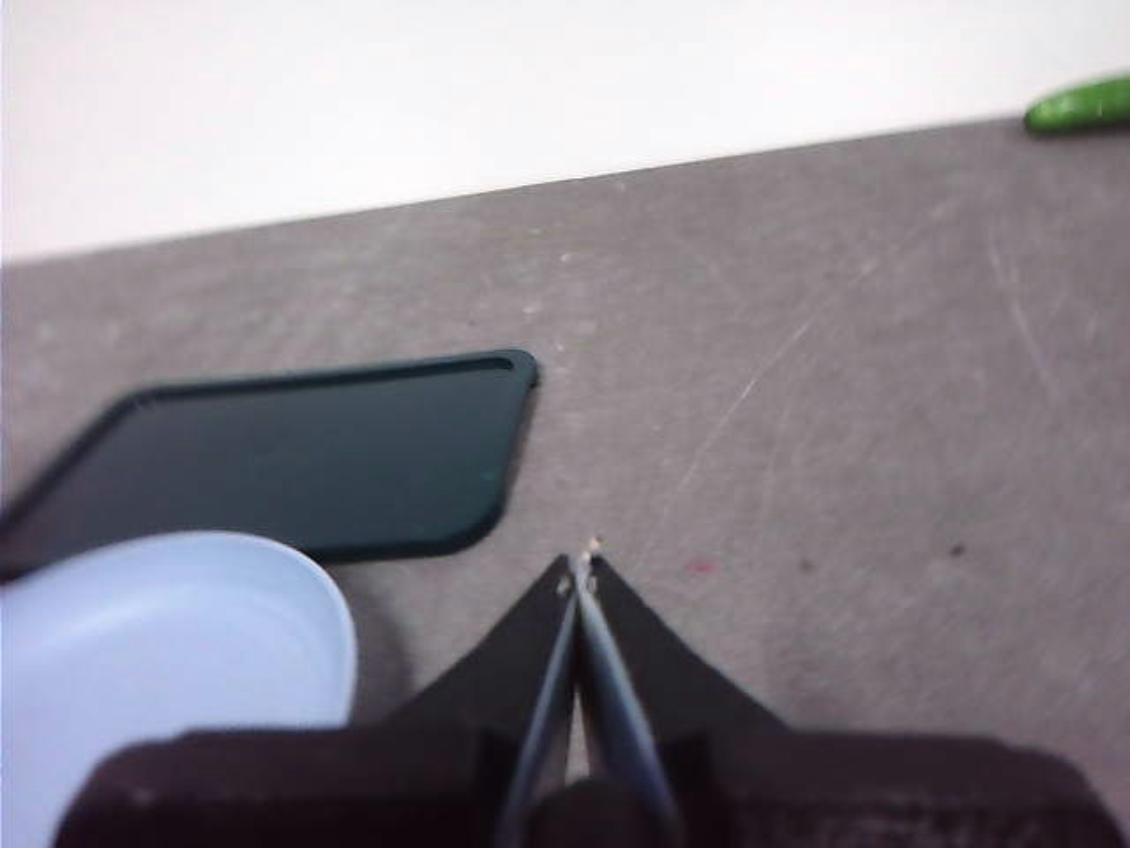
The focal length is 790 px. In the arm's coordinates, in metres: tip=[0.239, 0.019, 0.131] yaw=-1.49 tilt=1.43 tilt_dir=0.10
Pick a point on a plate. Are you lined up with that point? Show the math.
Plate: pixel (161, 636)
Where the gripper would land if lowered vertically: below the image
Error right in the image: about -0.189 m
Error up in the image: about 0.147 m
Image right, in the arm's axes = (cos(yaw), sin(yaw)) = (cos(-1.49), sin(-1.49)) = (0.081, -0.997)
Image up, in the arm's axes = (-sin(yaw), cos(yaw)) = (0.997, 0.081)
Move = error right * image right + error up * image up = -0.189 * (0.081, -0.997) + 0.147 * (0.997, 0.081) = (0.131, 0.200) m
Goal = tip + move = (0.239, 0.019) + (0.131, 0.200) = (0.370, 0.219) m
Distance to move = sqrt(0.131^2 + 0.200^2) = 0.239 m
Lined up (within 0.02 m)? 0.239 >= 0.02, so no
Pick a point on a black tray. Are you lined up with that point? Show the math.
Black tray: pixel (302, 451)
Where the gripper would land if lowered vertically: below the image
Error right in the image: about -0.161 m
Error up in the image: about 0.258 m
Image right, in the arm's axes = (cos(yaw), sin(yaw)) = (cos(-1.49), sin(-1.49)) = (0.081, -0.997)
Image up, in the arm's axes = (-sin(yaw), cos(yaw)) = (0.997, 0.081)
Move = error right * image right + error up * image up = -0.161 * (0.081, -0.997) + 0.258 * (0.997, 0.081) = (0.244, 0.181) m
Goal = tip + move = (0.239, 0.019) + (0.244, 0.181) = (0.483, 0.200) m
Distance to move = sqrt(0.244^2 + 0.181^2) = 0.304 m
Lined up (within 0.02 m)? 0.304 >= 0.02, so no
